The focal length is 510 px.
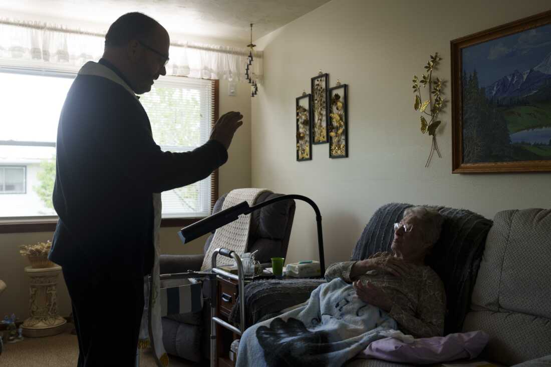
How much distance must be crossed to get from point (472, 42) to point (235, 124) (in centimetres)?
154

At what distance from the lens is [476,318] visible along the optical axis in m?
2.02

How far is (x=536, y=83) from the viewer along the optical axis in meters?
2.22

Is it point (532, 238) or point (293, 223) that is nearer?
point (532, 238)

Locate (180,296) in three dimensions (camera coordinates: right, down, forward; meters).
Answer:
(-0.37, 0.43, 1.96)

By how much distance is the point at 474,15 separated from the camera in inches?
99.5

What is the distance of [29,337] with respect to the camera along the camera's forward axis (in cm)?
380

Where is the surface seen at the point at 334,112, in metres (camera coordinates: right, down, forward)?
(0.42, -0.50, 3.59)

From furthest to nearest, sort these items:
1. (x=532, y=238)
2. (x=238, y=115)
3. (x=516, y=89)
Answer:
(x=516, y=89) > (x=532, y=238) > (x=238, y=115)

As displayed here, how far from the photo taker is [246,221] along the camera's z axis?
3572 millimetres

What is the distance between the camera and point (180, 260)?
3.67 meters

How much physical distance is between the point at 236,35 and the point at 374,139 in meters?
2.02

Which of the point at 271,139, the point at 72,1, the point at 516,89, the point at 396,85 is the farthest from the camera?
the point at 271,139

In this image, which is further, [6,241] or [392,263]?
[6,241]

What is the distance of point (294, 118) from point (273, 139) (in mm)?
412

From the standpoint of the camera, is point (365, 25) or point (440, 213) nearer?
point (440, 213)

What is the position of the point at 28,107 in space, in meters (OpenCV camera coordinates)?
(-1.99, -0.61, 4.12)

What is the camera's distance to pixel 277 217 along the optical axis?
342cm

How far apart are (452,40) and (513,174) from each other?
30.0 inches

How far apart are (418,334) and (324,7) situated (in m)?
2.58

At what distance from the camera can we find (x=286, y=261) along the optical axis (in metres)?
4.23

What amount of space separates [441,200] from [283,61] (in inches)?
83.1

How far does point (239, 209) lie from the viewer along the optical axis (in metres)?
2.22
